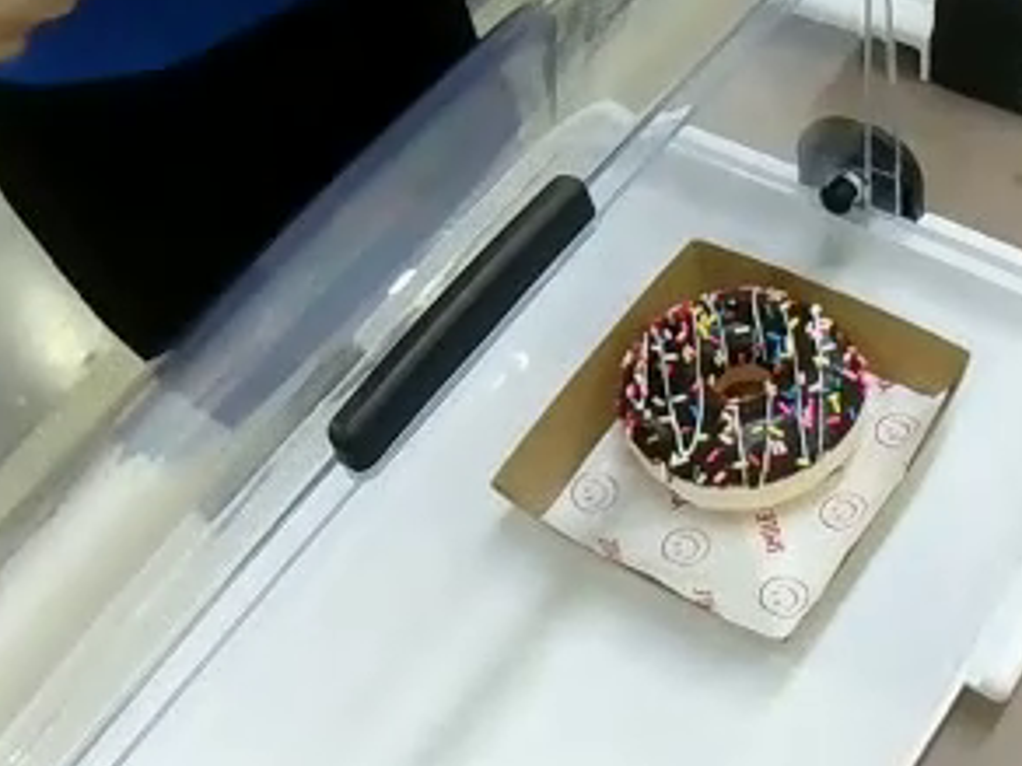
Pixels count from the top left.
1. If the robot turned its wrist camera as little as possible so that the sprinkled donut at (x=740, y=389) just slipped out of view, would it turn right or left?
left
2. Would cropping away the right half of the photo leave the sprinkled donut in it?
no
